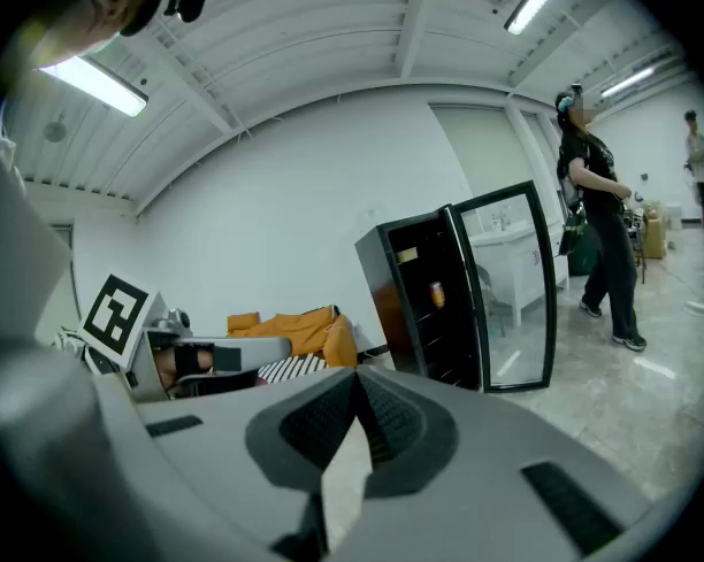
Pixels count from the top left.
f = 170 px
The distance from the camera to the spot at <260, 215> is 154 centimeters.
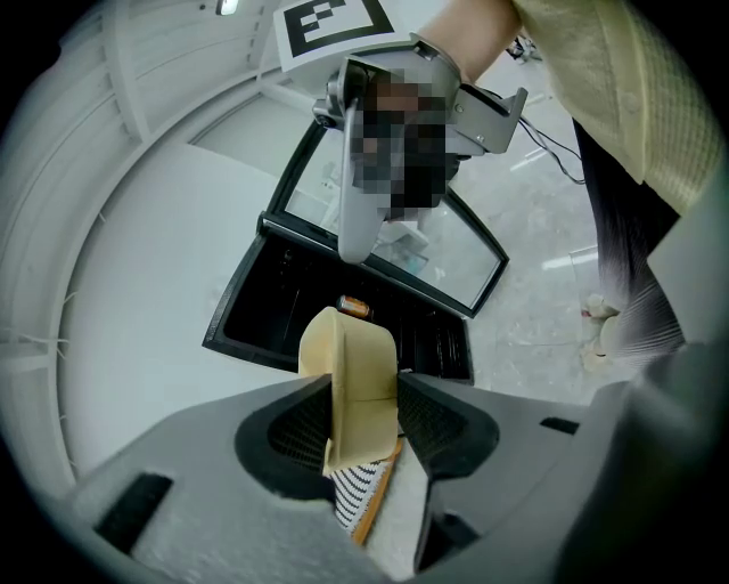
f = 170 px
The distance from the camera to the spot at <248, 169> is 118 centimeters.
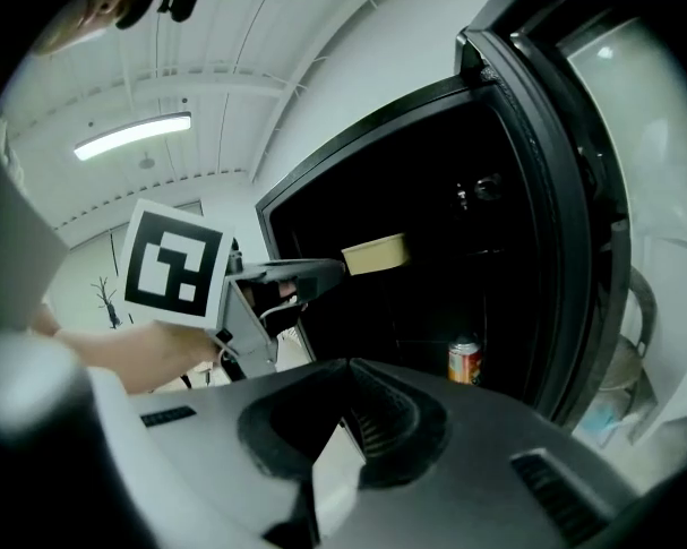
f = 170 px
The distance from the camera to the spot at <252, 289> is 13 centimeters.
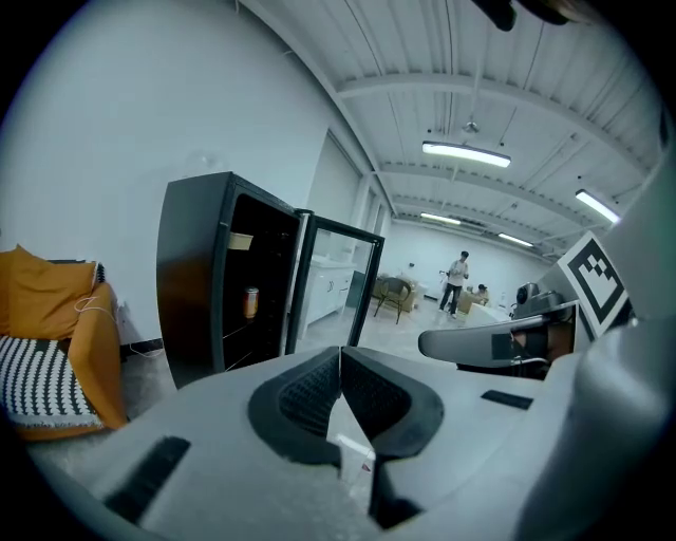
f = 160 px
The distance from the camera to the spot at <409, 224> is 459 centimeters.
